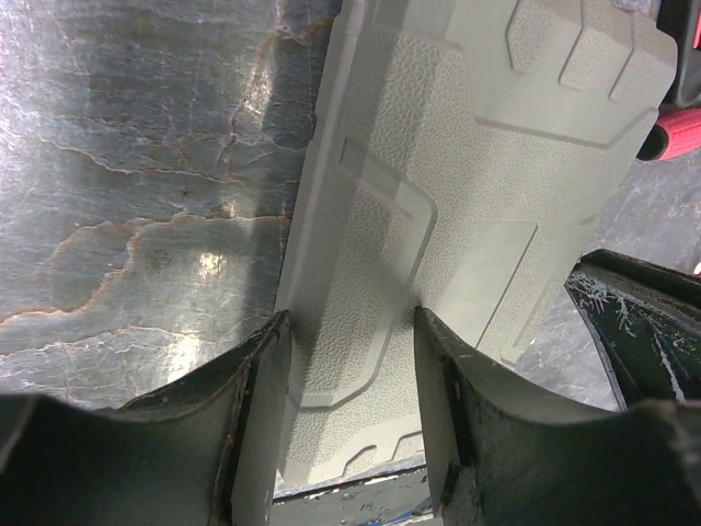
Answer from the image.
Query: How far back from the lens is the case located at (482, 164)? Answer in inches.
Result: 4.9 in
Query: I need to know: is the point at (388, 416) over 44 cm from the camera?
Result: no
